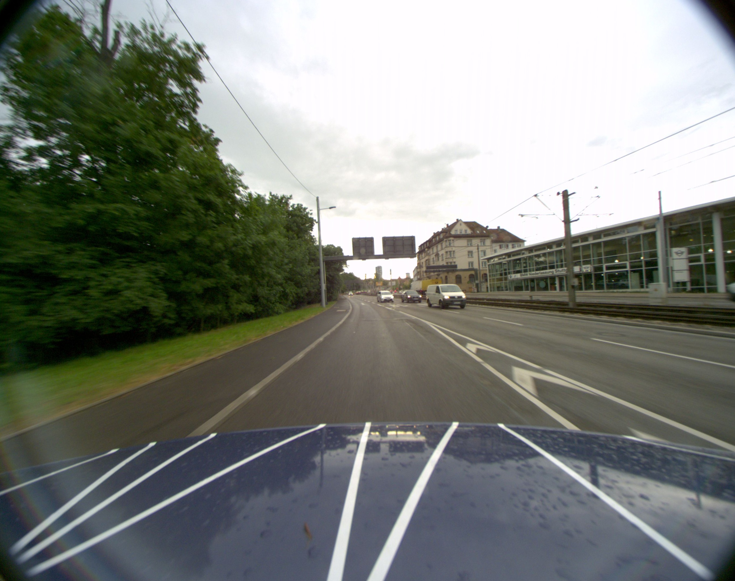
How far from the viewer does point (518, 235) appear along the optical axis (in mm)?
78233

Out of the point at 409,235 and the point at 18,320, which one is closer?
the point at 18,320

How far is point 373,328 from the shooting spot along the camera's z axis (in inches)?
443

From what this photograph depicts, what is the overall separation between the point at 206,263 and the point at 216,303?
2.63 m

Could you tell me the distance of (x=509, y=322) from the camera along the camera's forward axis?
11.8 metres

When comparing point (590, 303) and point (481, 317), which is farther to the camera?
point (590, 303)

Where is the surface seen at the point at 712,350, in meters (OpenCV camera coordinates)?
(8.26, 1.37, 6.21)

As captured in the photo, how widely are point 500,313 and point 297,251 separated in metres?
18.6

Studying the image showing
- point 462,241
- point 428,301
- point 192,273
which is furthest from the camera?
point 462,241

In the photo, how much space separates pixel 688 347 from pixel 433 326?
6.99m

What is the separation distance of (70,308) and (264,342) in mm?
5421

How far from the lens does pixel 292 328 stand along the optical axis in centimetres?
1124

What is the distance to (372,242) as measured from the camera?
31804 millimetres

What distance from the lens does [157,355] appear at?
7.36 m

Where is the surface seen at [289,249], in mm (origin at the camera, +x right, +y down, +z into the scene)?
(-8323, -4589, 27177)

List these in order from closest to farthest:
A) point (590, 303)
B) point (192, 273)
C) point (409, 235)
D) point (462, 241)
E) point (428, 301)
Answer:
1. point (192, 273)
2. point (590, 303)
3. point (428, 301)
4. point (409, 235)
5. point (462, 241)

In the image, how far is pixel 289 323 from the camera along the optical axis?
12.7m

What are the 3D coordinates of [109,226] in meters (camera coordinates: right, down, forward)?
(-8.99, -2.31, 8.93)

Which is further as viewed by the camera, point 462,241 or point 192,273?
point 462,241

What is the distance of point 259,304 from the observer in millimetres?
19864

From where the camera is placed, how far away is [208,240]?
35.7 ft

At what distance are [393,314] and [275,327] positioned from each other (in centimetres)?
790

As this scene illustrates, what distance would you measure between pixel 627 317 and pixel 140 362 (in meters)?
17.5
